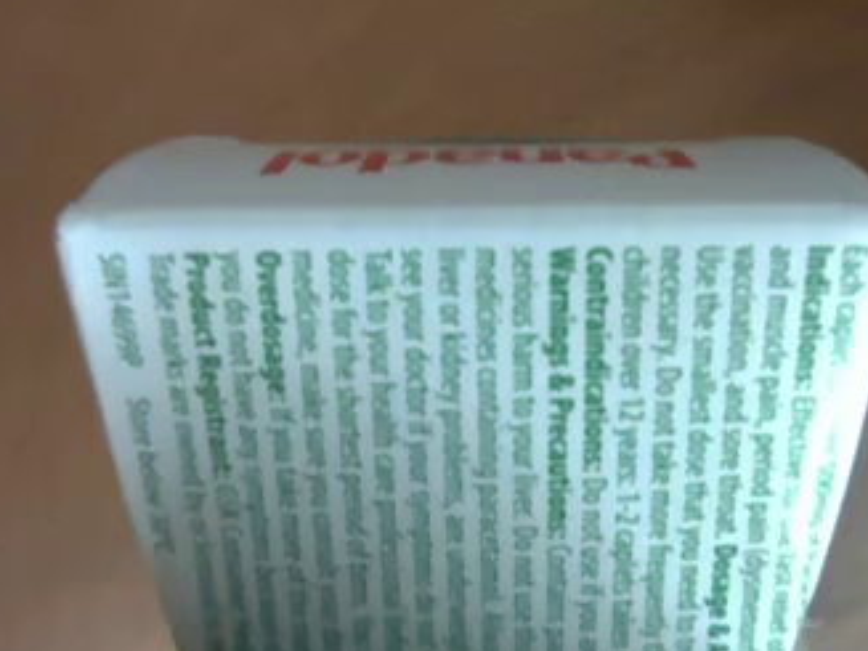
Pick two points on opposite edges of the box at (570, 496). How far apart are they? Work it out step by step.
True span ≈ 4.8 cm
Edges: (126, 496), (840, 496)
Span in the image = 840 - 126 = 714 px
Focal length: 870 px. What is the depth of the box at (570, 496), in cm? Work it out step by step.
Distance = focal length × true span / span in the image = 870 × 4.8 / 714 = 5.8 cm
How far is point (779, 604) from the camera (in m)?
0.061
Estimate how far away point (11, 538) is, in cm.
27.1
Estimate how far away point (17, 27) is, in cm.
24.1
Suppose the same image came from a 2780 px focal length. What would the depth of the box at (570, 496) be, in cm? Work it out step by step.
Distance = focal length × true span / span in the image = 2780 × 4.8 / 714 = 18.7 cm
